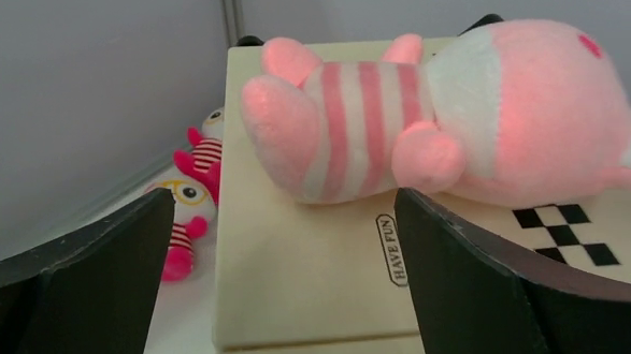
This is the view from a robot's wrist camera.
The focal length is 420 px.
**How far away along the pointing direction is the checker strip near (563,237) from the gripper fingertips?**
0.6 inches.

**Tell me which way, left or right, the TCP should go for the checker strip near (563,237).
A) left
B) right**
B)

